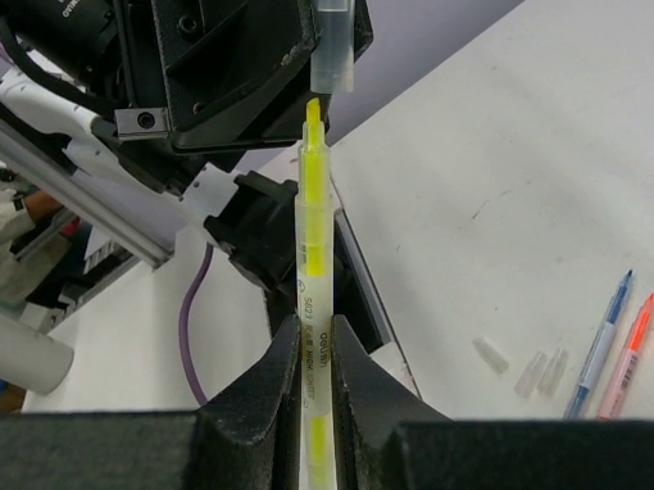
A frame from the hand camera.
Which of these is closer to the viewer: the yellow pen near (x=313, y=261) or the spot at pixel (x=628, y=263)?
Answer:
the yellow pen near (x=313, y=261)
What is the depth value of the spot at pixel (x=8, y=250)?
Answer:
around 139.1 centimeters
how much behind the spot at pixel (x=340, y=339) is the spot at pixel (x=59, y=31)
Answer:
around 12.8 centimeters
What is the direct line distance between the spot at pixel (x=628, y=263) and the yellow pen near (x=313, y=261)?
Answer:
around 31.8 centimeters
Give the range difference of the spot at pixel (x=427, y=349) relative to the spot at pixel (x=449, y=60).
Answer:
around -22.8 centimeters
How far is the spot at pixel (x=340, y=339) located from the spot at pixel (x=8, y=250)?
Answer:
around 155.2 centimeters
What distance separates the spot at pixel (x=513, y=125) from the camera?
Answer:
around 51.0 centimeters
